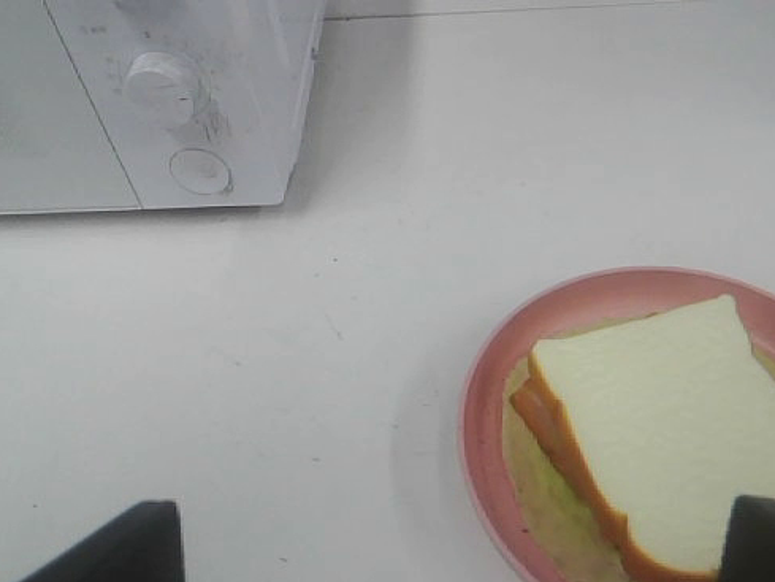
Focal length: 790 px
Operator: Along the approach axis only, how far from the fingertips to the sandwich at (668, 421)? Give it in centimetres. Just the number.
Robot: 21.8
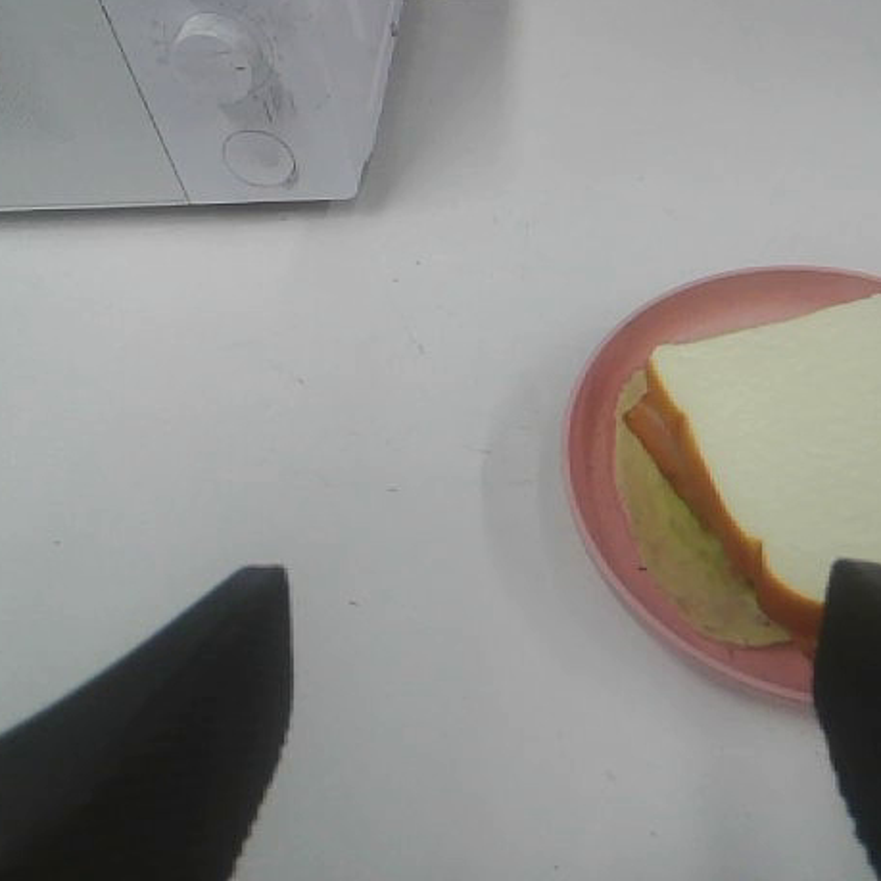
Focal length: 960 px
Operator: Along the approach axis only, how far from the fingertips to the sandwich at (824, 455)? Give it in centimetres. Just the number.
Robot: 22.1
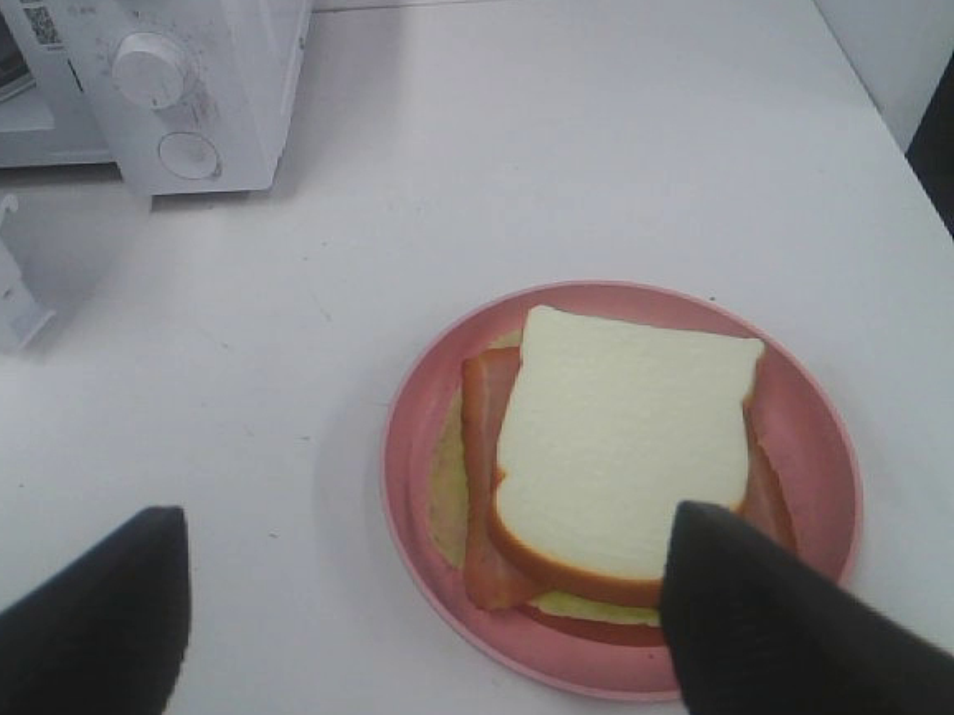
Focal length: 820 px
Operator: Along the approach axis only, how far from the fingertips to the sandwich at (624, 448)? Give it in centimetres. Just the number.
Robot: 20.5
